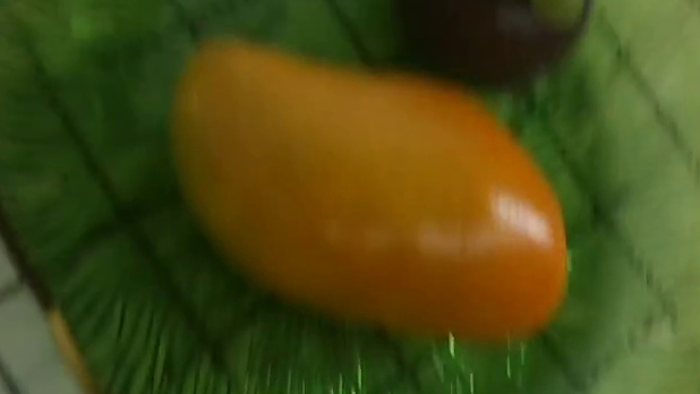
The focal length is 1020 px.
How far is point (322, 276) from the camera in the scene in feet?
0.833

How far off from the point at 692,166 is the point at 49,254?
0.208 m

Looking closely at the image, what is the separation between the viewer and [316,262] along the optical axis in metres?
0.253

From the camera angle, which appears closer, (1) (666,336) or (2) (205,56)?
(2) (205,56)

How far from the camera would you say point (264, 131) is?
25.5 cm

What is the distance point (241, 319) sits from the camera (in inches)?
11.20

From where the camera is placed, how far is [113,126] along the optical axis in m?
0.284

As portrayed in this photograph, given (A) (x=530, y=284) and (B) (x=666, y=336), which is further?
(B) (x=666, y=336)

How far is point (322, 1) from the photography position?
1.070 ft

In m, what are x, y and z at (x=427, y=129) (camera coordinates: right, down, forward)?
(0.020, -0.017, 0.265)

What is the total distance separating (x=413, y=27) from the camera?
31.7 centimetres

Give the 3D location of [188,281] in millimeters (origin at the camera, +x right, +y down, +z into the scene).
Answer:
(-44, 23, 281)

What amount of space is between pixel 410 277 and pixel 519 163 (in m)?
0.050

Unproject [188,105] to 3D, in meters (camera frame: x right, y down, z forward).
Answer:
(-0.041, -0.023, 0.265)

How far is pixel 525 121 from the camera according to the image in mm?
347

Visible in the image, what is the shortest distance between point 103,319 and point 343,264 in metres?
0.064

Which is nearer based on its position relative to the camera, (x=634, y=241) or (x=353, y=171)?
(x=353, y=171)

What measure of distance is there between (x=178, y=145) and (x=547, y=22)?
111 millimetres

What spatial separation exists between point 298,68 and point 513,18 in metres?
0.067

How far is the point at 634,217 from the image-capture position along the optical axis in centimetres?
34.0

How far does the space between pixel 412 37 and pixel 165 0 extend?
0.076 m
